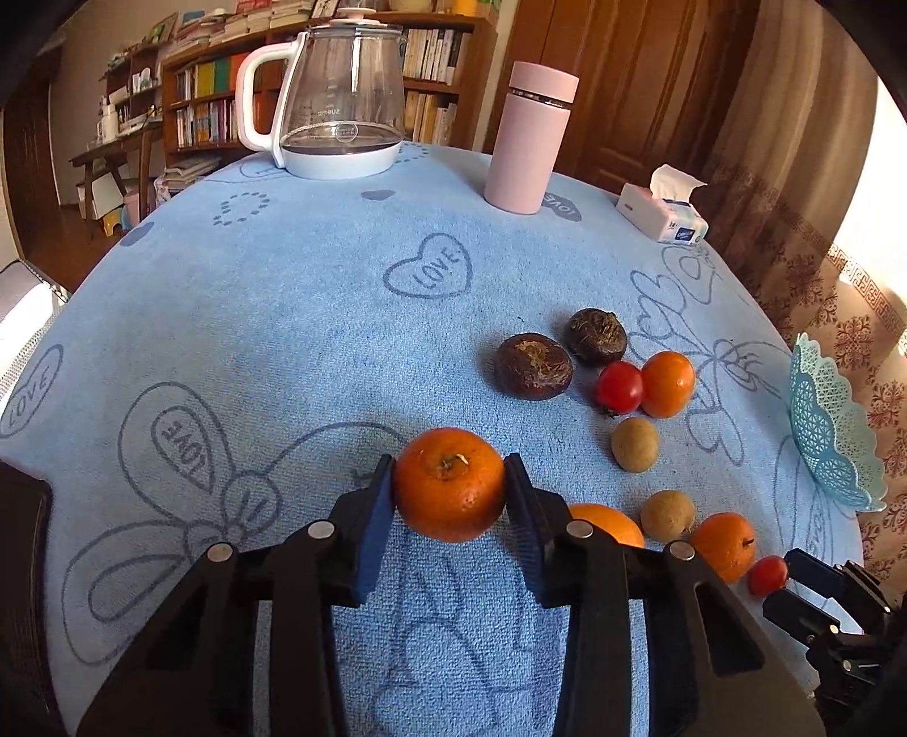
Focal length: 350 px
> In a coordinate system for this image where y increases upward, would the pink flask get a higher y value than the big orange @ (448,474)?
yes
> If you pan a magnifier upward starting at the photo's bottom edge, which of the tomato @ (618,387) or the pink flask does it pass over first?
the tomato
> As the camera sees it, on which side, right or left, is the big orange @ (448,474) free to be touched without a sideways swipe also catching the tomato @ (618,387)?
left
> Would the tomato @ (618,387) have to move leftward in the image to sit directly above or below the big orange @ (448,474)?
yes
